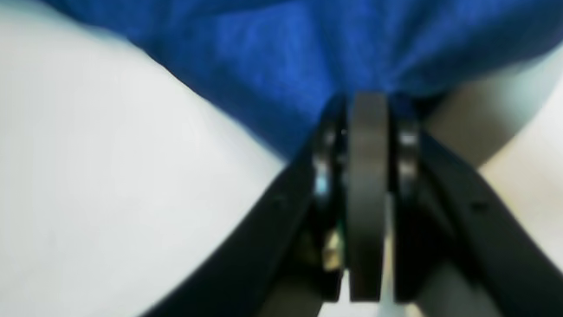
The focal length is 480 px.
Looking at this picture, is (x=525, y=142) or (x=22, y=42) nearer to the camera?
(x=525, y=142)

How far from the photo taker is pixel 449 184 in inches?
3.36

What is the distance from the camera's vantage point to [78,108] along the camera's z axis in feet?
1.02

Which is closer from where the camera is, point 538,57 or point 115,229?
point 538,57

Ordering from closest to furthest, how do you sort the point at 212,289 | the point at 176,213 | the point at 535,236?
the point at 212,289
the point at 535,236
the point at 176,213

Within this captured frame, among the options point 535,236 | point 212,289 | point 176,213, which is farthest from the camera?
point 176,213

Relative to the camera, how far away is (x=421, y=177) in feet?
0.30

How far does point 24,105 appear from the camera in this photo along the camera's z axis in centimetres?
32.2

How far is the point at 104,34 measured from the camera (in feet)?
1.00

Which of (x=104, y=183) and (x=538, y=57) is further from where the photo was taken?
(x=104, y=183)

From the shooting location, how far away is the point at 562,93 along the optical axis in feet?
0.73

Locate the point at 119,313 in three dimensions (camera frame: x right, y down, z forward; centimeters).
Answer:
(-9.0, 8.9, 29.4)

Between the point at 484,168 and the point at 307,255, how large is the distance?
17.7cm

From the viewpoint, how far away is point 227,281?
0.07 meters

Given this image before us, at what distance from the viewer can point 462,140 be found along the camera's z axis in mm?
237

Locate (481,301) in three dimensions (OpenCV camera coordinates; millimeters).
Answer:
(29, 21, 64)

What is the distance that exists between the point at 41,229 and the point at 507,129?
0.28 m

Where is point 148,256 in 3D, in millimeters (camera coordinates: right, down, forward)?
(-73, 57, 291)

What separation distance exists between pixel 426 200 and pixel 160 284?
0.752 feet

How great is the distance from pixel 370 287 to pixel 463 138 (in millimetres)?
162

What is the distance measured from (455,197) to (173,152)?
0.743 feet

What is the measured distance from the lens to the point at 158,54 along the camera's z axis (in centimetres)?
28.9

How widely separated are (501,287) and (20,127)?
1.054 feet
